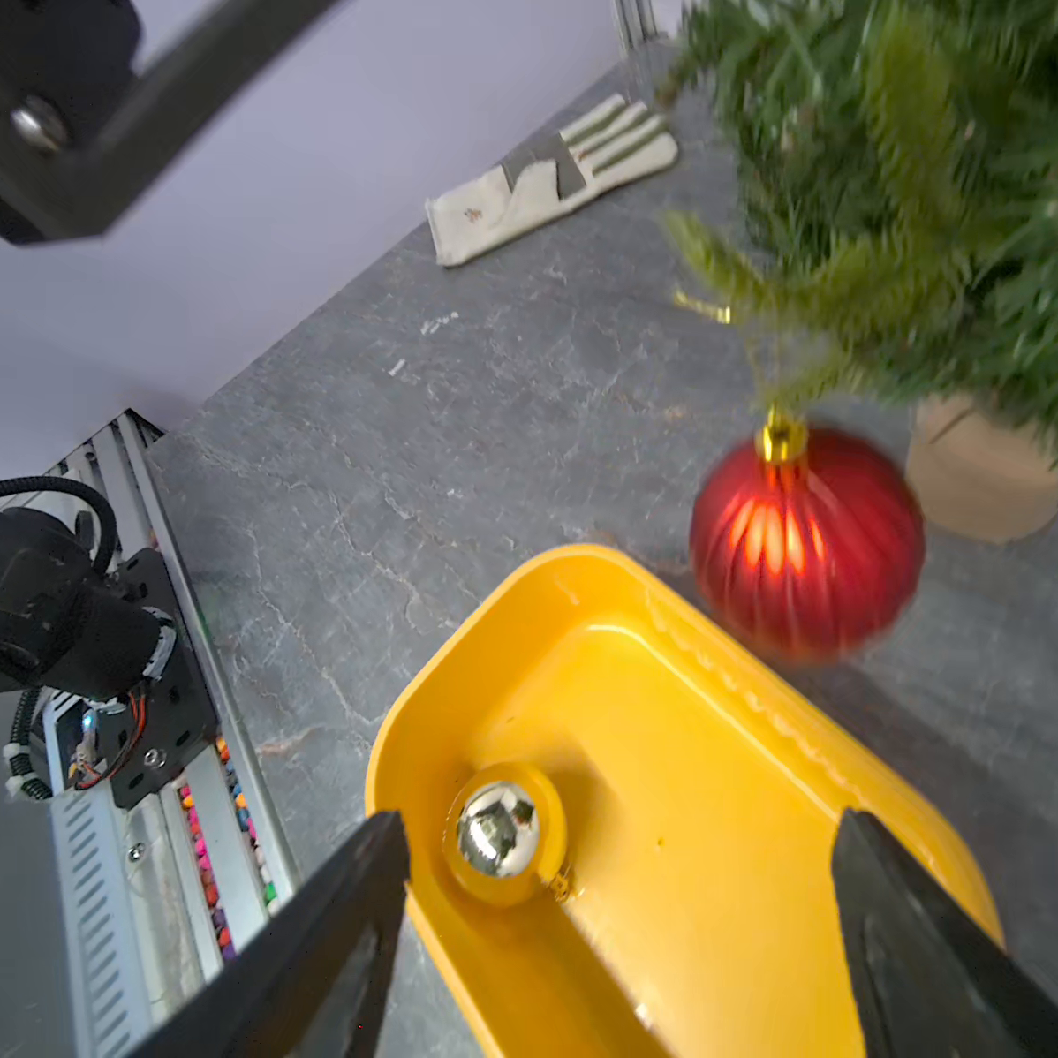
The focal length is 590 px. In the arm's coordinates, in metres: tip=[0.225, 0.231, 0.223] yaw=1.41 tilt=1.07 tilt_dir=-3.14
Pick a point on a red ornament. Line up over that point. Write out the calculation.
Red ornament: at (807, 515)
Where the gripper would land: (748, 907)
Error right in the picture ≈ 0.041 m
Error up in the picture ≈ 0.088 m
Picture right, in the arm's axes = (cos(yaw), sin(yaw)) = (cos(1.41), sin(1.41)) = (0.160, 0.987)
Picture up, in the arm's axes = (-sin(yaw), cos(yaw)) = (-0.987, 0.160)
Move = error right × picture right + error up × picture up = 0.041 × (0.160, 0.987) + 0.088 × (-0.987, 0.160) = (-0.080, 0.055) m
New position = tip + move = (0.225, 0.231) + (-0.080, 0.055) = (0.145, 0.286) m
Distance to move = √((-0.080)² + 0.055²) = 0.097 m
Lined up to begin with (within 0.02 m)? 0.097 ≥ 0.02, so no
